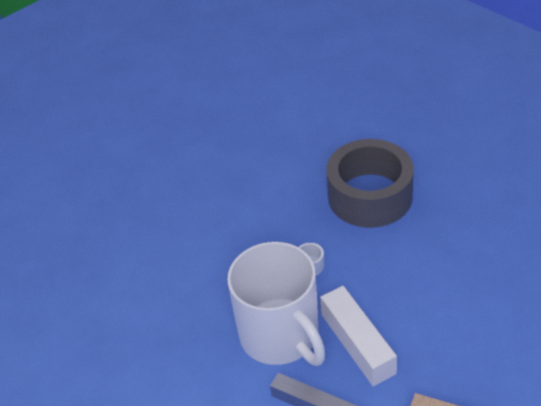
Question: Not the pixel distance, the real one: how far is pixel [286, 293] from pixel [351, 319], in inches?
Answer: About 4 in.

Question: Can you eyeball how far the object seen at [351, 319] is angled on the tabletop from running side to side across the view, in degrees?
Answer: About 63 degrees.

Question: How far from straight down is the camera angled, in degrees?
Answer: About 44 degrees.

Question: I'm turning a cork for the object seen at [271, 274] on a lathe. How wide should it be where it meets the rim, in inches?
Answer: About 3 in.

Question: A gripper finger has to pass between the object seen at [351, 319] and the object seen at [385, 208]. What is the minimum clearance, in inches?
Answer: About 5 in.

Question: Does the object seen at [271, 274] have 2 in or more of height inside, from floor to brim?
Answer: Yep.

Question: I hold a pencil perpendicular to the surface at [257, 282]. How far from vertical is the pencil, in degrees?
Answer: About 89 degrees.

